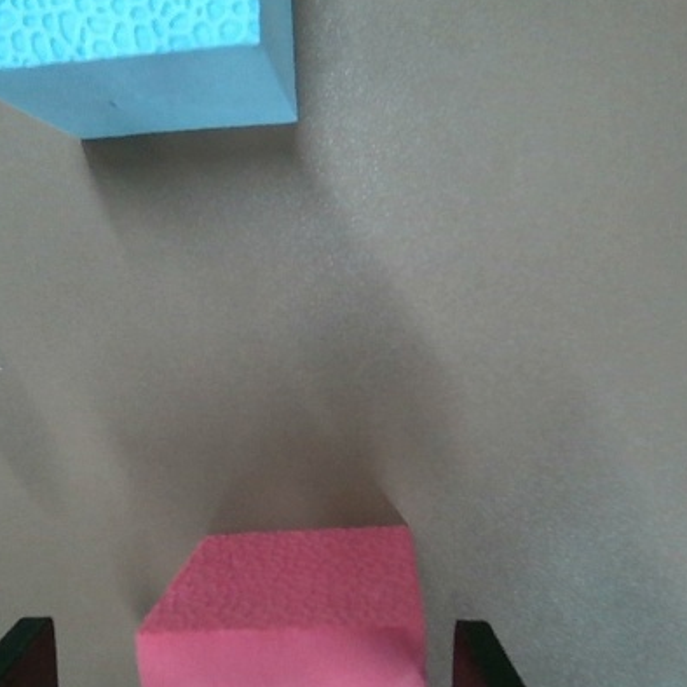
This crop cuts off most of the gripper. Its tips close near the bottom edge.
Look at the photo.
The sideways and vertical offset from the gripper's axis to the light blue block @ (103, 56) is 0.02 m left and 0.13 m up.
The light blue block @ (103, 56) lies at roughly 0.12 m from the camera.
